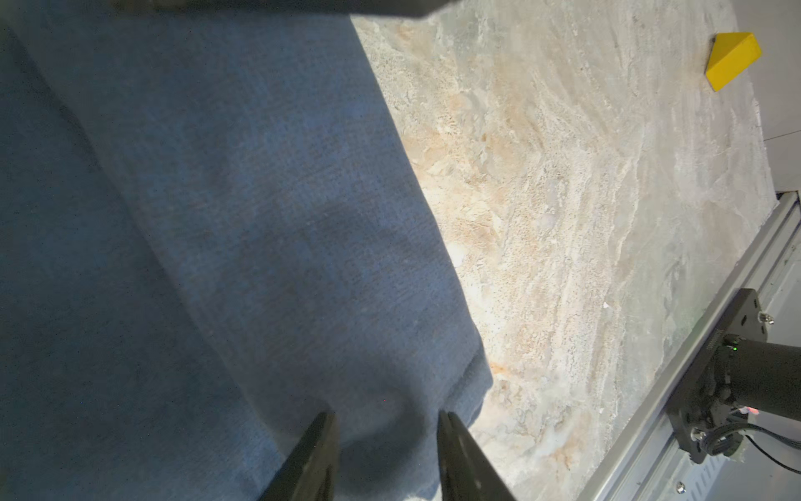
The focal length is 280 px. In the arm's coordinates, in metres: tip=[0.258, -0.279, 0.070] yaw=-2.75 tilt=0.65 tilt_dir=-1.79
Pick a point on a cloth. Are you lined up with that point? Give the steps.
Cloth: pixel (201, 364)
Spot straight below the gripper: (350, 364)
Offset right in the image ≈ -0.064 m
Offset up in the image ≈ 0.011 m
Image right, in the arm's axes = (cos(yaw), sin(yaw)) = (cos(-2.75), sin(-2.75)) = (-0.924, -0.382)
Image up, in the arm's axes = (-sin(yaw), cos(yaw)) = (0.382, -0.924)
Move = offset right × image right + offset up × image up = -0.064 × (-0.924, -0.382) + 0.011 × (0.382, -0.924) = (0.063, 0.014) m
New position = tip + move = (0.258, -0.279) + (0.063, 0.014) = (0.321, -0.265) m
Length of the move = √(0.063² + 0.014²) = 0.065 m
Lined up (within 0.02 m)? 0.065 ≥ 0.02, so no
